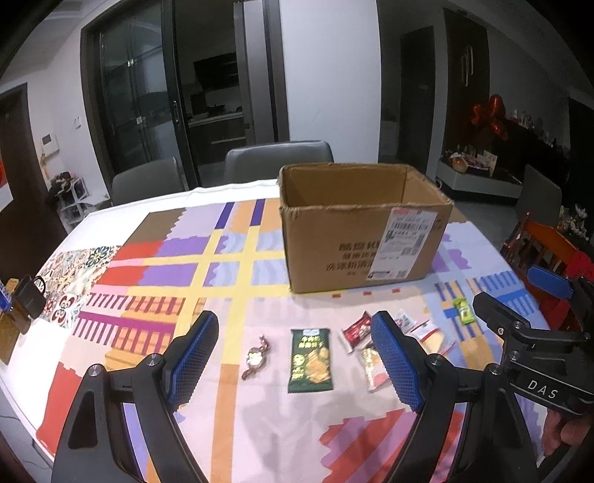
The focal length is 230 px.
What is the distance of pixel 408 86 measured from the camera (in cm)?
236.7

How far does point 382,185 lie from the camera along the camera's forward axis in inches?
15.24

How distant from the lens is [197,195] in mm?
695

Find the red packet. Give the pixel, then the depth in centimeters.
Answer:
[356, 329], 27.7 centimeters

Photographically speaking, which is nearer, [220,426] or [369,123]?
[220,426]

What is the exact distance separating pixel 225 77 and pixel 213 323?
3.839m

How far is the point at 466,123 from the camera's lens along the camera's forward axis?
1702 millimetres

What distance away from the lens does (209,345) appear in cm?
10.1

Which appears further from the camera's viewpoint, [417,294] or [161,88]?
[161,88]

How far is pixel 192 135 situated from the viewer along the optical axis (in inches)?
114.89

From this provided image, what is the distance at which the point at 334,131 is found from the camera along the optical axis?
1288 millimetres

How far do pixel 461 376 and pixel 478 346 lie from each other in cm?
29.0

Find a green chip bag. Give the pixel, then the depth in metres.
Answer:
(310, 359), 0.257 metres

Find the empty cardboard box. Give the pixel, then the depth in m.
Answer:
[356, 238], 0.282 m

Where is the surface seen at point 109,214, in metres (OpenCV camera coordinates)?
(-0.754, -0.155, 0.696)

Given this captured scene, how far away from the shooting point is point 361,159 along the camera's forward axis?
4.628ft

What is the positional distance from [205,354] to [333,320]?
244 mm

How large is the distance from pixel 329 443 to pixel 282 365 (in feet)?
0.384

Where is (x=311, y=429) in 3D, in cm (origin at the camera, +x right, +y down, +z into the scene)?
(1.9, 19.6, 19.8)

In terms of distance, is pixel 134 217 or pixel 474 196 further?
pixel 474 196
